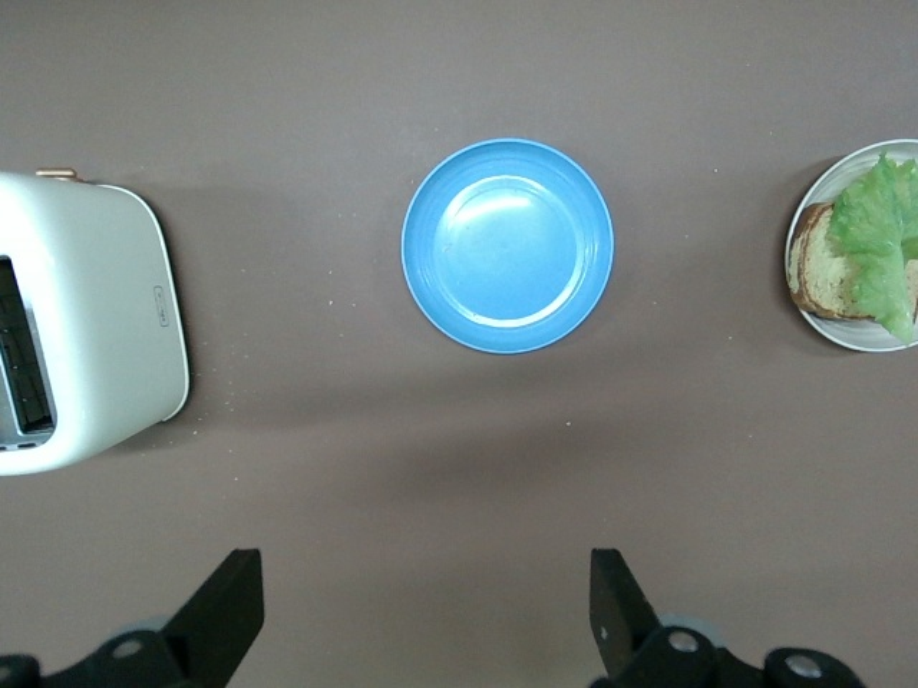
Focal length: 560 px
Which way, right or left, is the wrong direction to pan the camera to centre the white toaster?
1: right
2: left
1
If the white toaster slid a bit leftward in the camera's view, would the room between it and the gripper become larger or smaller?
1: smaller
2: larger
2
